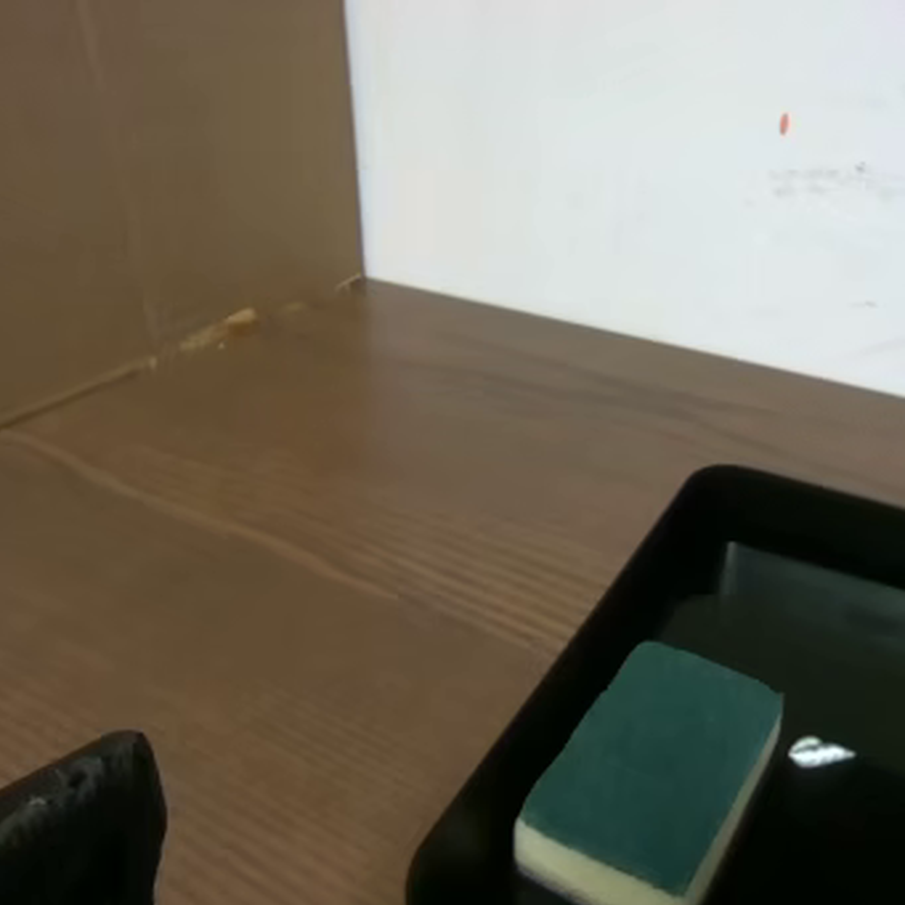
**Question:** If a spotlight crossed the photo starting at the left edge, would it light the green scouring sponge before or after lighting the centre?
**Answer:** after

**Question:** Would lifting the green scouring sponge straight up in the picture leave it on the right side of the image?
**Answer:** yes

